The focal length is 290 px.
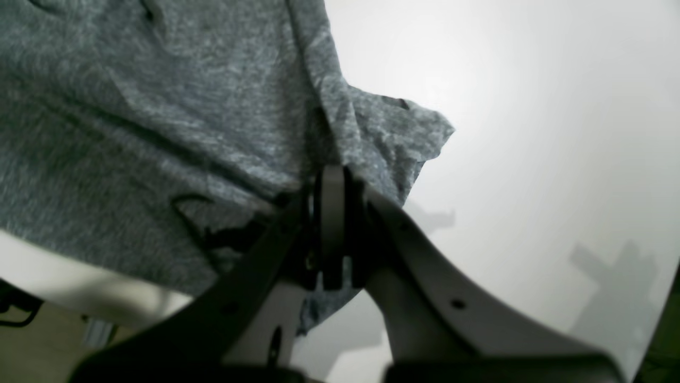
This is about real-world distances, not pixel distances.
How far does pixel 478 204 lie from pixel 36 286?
0.328 meters

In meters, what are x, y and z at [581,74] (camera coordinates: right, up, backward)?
(0.238, 0.117, -0.287)

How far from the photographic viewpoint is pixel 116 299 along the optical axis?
0.188 meters

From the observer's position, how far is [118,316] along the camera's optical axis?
18.9cm

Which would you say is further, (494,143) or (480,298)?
(494,143)

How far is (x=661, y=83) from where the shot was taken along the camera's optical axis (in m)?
0.324

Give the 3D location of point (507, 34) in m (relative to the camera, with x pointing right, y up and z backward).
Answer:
(0.146, 0.139, -0.257)

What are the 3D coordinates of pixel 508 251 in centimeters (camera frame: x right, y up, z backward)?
(16.0, -5.8, -28.1)

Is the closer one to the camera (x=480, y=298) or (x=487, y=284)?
(x=480, y=298)

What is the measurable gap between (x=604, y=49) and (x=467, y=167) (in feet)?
0.664

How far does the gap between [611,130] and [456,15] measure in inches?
8.64

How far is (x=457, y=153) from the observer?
0.836ft

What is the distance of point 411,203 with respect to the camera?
9.71 inches

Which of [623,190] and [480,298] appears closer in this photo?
[480,298]

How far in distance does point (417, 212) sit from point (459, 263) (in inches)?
2.62

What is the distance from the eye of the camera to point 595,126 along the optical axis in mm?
300

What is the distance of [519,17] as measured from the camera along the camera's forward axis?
259 mm

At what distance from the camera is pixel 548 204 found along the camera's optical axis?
0.291 m

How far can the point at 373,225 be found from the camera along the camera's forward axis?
88 millimetres

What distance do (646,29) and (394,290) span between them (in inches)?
17.36

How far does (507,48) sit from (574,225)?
195mm
